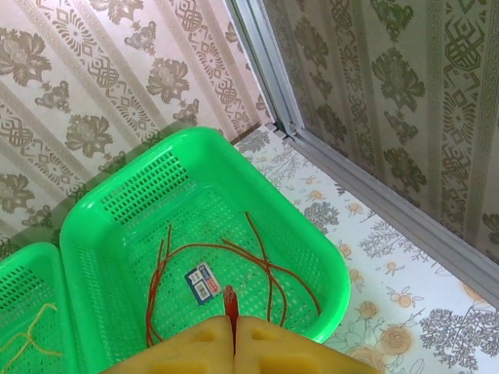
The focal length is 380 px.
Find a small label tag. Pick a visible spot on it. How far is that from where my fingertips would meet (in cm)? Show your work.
Where the fingertips would meet: pixel (233, 336), depth: about 9.3 cm
Small label tag: pixel (203, 283), depth: about 49.6 cm
Ahead = object depth - fingertip depth = 49.6 - 9.3 = 40.3 cm
Right of the fingertips: about -3.5 cm
Down from the fingertips: about 8.5 cm
Distance = sqrt(ahead^2 + right^2 + down^2) = sqrt(40.3^2 + (-3.5)^2 + 8.5^2) = 41.3 cm
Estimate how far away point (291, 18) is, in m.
0.480
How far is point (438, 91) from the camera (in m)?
0.337
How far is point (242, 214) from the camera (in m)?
0.545
